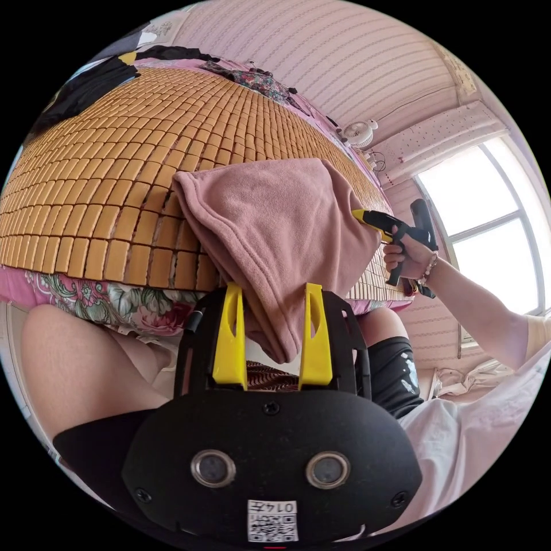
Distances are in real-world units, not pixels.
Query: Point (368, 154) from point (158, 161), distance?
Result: ~199.7 cm
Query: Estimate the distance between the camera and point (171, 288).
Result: ~17.3 cm
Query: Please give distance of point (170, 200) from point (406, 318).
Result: ~245.7 cm
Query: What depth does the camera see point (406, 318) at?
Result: ~168.5 cm
